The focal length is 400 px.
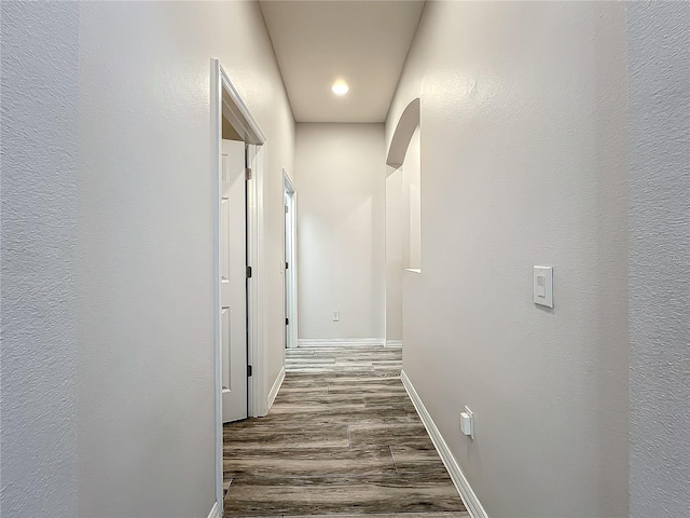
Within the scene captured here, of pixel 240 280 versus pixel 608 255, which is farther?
pixel 240 280

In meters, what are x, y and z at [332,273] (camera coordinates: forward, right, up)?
(4.94, -0.15, -0.18)

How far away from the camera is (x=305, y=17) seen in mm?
2732

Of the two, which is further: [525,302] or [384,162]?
[384,162]

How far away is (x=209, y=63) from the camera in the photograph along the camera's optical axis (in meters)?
1.63

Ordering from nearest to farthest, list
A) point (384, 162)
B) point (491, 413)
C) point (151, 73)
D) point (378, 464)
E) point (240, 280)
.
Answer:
point (151, 73) → point (491, 413) → point (378, 464) → point (240, 280) → point (384, 162)

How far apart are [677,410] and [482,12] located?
5.13 ft

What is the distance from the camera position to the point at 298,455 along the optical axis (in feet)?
7.28

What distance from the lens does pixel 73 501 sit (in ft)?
2.04

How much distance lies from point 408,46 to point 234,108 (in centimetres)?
170

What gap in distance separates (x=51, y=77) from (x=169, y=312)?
2.71ft

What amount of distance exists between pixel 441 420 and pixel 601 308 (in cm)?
154

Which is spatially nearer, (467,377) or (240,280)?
(467,377)

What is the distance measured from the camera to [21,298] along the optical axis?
0.51 meters

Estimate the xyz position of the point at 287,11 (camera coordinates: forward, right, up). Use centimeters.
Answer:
(265, -38, 165)

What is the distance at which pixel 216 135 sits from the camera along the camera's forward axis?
1.69 metres

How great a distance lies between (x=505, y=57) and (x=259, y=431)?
2409 mm

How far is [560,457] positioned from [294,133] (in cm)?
439

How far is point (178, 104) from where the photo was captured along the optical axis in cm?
133

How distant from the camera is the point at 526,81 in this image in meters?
1.23

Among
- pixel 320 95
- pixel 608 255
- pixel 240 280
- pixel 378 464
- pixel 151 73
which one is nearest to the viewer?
pixel 608 255

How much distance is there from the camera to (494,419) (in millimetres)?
1489

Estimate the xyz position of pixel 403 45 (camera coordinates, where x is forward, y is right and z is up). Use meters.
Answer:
(3.08, 0.46, 1.65)
